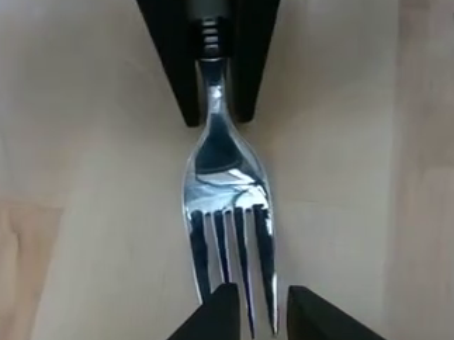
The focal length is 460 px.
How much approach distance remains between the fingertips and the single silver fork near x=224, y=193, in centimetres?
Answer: 1.9 centimetres
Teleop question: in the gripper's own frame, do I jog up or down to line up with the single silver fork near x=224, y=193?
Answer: up
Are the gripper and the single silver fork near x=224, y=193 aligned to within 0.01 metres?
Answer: no
